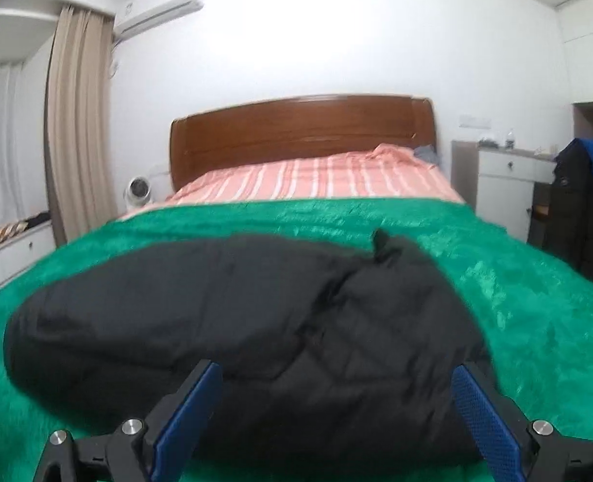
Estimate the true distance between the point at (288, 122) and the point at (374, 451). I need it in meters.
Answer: About 2.096 m
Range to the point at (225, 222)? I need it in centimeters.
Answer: About 92.1 cm
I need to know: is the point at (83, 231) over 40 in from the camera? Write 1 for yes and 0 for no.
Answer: 1
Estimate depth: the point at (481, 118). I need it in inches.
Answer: About 71.3 in
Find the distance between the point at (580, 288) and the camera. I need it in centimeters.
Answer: About 29.9 cm
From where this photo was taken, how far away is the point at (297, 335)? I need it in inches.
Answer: About 6.0 in
